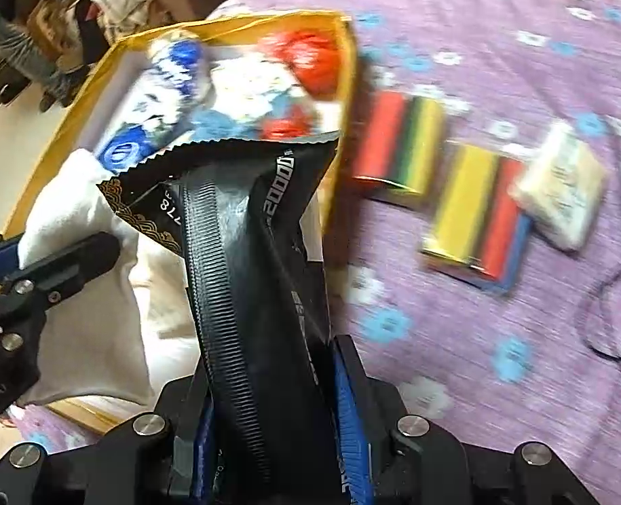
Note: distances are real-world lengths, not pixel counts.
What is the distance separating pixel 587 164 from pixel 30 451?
0.916ft

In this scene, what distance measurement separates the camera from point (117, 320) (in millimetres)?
168

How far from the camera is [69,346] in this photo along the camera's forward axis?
15.1 centimetres

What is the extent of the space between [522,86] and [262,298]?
27.5cm

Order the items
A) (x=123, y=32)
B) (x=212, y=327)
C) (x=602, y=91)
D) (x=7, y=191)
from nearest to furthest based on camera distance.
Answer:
(x=212, y=327) < (x=602, y=91) < (x=123, y=32) < (x=7, y=191)

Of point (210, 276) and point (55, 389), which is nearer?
point (210, 276)

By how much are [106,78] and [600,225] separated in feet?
1.343

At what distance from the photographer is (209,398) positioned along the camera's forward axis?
0.299 feet

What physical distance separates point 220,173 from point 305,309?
1.64 inches

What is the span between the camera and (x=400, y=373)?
20.6cm

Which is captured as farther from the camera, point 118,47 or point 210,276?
point 118,47

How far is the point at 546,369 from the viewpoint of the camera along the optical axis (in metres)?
0.186

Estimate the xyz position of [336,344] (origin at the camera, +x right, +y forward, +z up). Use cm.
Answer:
(0.7, 11.1, -2.5)

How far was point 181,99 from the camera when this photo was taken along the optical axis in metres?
0.302

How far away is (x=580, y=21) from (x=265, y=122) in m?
0.313

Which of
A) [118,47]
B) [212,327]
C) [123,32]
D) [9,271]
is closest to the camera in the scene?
[212,327]

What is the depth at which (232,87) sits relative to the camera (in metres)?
0.289

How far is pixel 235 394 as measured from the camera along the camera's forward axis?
0.295 ft

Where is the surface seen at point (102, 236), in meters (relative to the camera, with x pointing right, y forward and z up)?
(-0.085, 0.156, 0.006)

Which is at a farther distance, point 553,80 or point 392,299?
point 553,80

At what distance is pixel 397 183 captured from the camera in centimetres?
23.4

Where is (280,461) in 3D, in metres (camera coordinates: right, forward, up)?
(-0.006, 0.088, -0.049)

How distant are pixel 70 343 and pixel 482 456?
157mm
